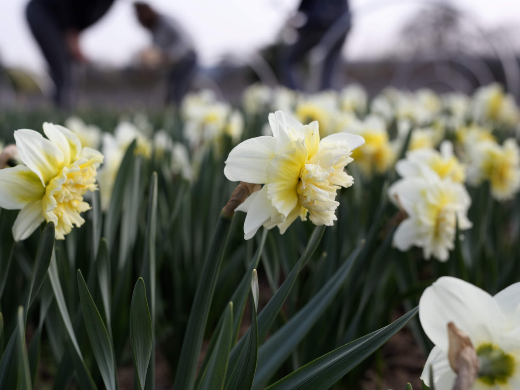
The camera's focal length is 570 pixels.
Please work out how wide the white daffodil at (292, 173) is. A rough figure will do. ~9 centimeters
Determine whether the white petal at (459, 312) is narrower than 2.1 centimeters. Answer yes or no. No
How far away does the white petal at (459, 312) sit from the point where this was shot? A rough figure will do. ~30 centimeters
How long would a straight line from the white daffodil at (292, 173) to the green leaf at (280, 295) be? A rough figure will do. ~9 centimeters
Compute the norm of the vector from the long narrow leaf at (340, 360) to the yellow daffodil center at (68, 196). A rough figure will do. ~21 centimeters
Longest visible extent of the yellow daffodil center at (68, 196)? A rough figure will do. ~5 centimeters
